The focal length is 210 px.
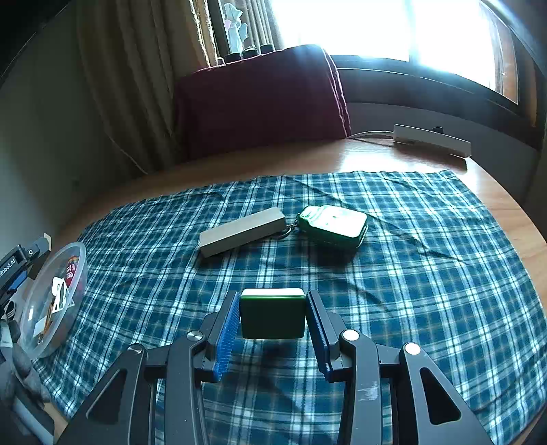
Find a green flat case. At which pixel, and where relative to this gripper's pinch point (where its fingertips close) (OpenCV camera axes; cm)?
[333, 224], offset (5.2, -5.0, 5.4)

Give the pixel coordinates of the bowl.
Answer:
(51, 294)

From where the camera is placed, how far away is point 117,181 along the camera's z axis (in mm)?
656

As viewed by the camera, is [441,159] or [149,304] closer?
[149,304]

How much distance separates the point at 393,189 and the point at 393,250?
0.114 metres

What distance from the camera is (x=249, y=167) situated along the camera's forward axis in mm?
362

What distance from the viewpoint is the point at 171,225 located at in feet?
0.884

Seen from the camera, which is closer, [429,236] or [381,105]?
[429,236]

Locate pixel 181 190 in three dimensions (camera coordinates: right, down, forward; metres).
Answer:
(-0.170, -0.091, 0.348)

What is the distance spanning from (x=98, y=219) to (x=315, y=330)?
0.520 m

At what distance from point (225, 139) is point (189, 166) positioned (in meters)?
0.124

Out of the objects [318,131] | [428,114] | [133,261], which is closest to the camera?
[133,261]

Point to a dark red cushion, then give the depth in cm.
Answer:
(259, 99), 40.6 cm

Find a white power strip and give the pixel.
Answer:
[430, 140]

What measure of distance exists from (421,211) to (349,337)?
0.678ft

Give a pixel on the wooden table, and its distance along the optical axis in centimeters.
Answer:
(359, 154), 34.1 centimeters

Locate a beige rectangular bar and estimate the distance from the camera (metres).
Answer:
(241,231), 0.202 metres

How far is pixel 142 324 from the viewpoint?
160 millimetres

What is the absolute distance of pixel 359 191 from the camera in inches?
9.91

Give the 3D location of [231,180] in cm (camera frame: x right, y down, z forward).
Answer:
(-7.2, -9.9, 33.4)

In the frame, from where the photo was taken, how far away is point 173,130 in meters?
0.507

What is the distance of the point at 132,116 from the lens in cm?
52.5

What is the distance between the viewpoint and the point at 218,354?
2.69 inches
